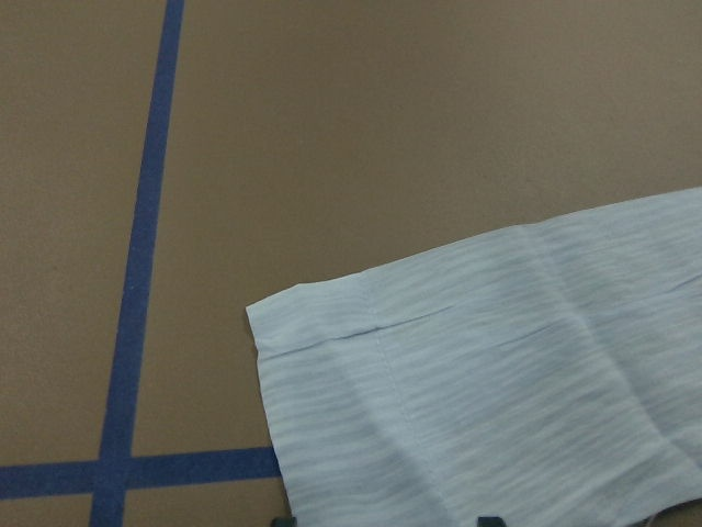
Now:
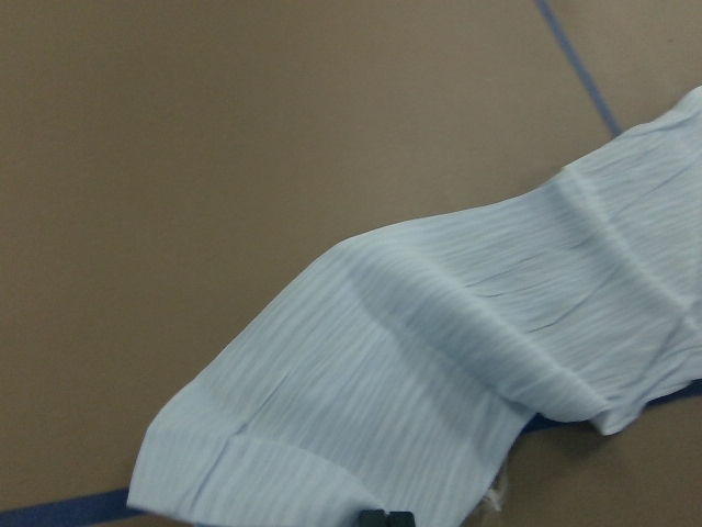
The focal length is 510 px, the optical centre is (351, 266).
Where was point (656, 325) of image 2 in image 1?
out of view
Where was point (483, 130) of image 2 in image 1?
[695, 105]
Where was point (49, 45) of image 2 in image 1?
[265, 17]
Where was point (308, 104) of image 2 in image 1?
[511, 75]
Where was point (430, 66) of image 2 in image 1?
[629, 41]
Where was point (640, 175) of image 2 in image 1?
out of view
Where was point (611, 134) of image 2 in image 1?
out of view
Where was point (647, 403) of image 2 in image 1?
out of view
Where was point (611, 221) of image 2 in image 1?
out of view
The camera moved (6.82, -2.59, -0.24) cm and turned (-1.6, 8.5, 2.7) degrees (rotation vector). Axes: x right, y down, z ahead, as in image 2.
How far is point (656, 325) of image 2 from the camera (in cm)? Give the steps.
Same point in image 1: out of view, so can't triangulate
Depth ≈ 27.5 cm
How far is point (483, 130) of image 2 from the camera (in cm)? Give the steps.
Same point in image 1: (695, 105)
Lens distortion: small
With the camera's turn undone = (695, 105) rotated by (1.6, -8.5, -2.7) degrees = (589, 90)
Parallax in x = 589 - 483 = 106 px
Pixels from centre = 589 - 351 = 238 px
Depth = (focal length * move right - pixels from centre * move ahead) / parallax = (510 * 6.82 - 238 * (-0.24)) / 106 = (3478.2 - (-57.12)) / 106 = 3535.32 / 106 = 33.4 cm
